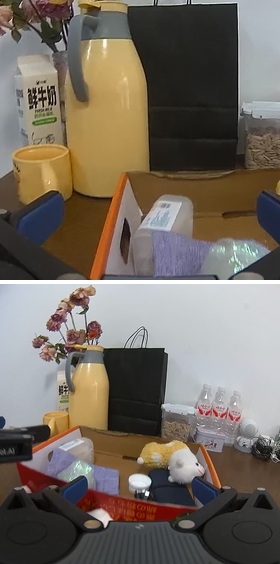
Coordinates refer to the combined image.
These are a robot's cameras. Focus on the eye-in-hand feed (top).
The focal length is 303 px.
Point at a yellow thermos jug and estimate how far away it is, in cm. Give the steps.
Location: (106, 99)
Opposite edges: (100, 1), (108, 197)
Size in pixels = √((108 − 100)² + (197 − 1)²) = 196 px
Real size ≈ 30.8 cm
Depth = focal length × real size / size in pixels = 303 × 30.8 / 196 = 47.6 cm
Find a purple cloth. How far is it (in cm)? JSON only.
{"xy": [180, 253], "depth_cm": 24.1}
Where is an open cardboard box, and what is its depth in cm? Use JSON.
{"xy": [119, 192], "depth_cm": 32.4}
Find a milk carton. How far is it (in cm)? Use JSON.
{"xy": [40, 99], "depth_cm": 53.5}
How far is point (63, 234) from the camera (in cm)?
35.6
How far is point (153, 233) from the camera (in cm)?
25.3
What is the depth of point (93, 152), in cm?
45.5
